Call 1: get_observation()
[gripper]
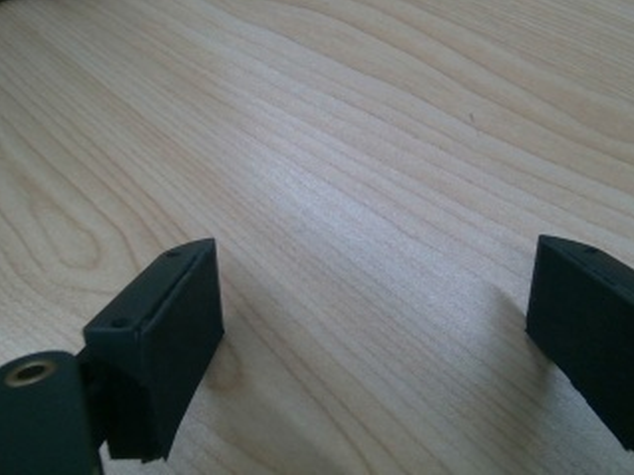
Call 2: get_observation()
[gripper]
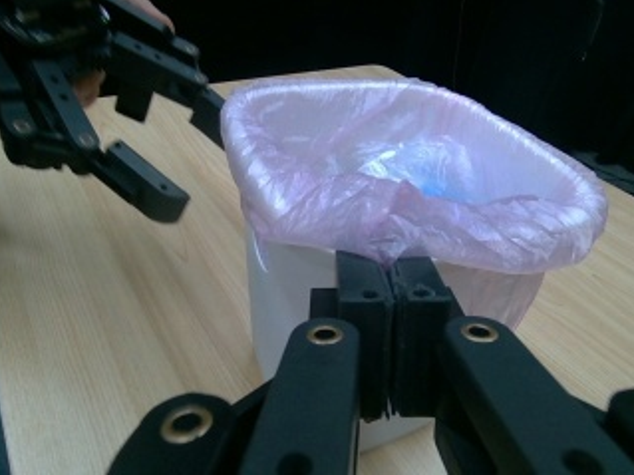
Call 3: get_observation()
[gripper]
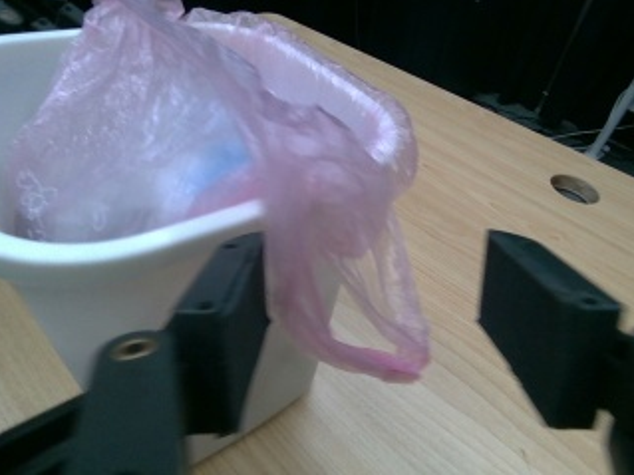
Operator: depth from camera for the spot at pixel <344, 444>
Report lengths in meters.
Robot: 0.219 meters
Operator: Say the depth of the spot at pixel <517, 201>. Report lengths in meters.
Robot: 0.395 meters
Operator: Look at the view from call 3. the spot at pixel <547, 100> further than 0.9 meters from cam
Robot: Yes
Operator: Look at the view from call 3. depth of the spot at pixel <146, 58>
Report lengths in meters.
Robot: 0.146 meters
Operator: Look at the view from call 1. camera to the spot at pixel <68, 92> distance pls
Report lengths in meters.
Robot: 0.147 meters
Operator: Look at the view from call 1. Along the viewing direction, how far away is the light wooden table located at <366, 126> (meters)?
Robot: 0.133 meters
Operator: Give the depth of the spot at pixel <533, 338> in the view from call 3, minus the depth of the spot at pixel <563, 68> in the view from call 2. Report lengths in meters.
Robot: -1.401 meters
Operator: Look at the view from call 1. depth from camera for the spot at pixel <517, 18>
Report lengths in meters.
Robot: 0.156 meters
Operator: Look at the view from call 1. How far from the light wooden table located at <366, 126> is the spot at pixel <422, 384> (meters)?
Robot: 0.078 meters
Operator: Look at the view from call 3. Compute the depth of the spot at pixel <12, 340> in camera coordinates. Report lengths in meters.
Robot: 0.245 meters
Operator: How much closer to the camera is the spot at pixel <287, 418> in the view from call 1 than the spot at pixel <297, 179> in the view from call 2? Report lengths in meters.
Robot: 0.028 meters
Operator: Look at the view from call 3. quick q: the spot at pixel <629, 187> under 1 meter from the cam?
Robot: Yes
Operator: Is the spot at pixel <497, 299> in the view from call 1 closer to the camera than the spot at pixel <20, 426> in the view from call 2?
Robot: Yes
